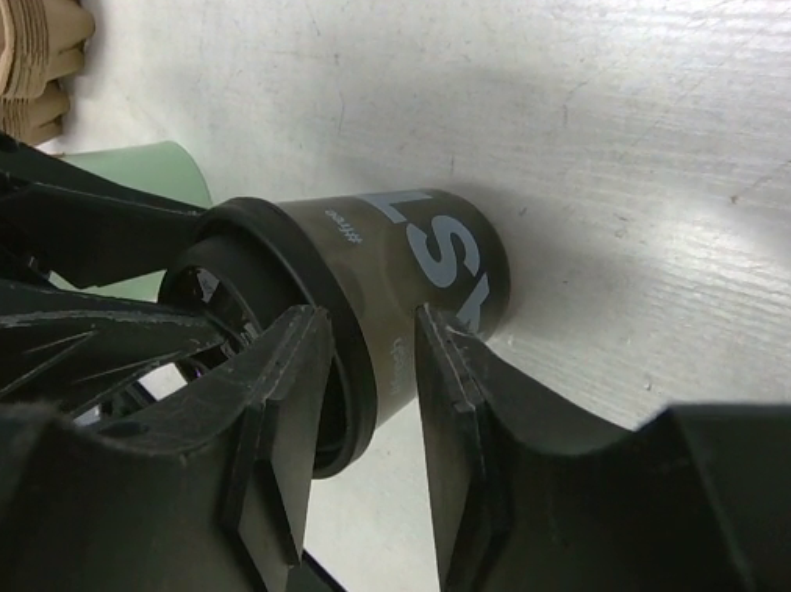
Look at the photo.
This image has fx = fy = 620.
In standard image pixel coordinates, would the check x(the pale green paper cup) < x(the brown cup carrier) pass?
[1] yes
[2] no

2

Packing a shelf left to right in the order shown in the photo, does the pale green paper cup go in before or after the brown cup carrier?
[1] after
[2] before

1

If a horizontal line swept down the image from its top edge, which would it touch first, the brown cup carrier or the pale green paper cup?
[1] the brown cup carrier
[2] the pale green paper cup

1

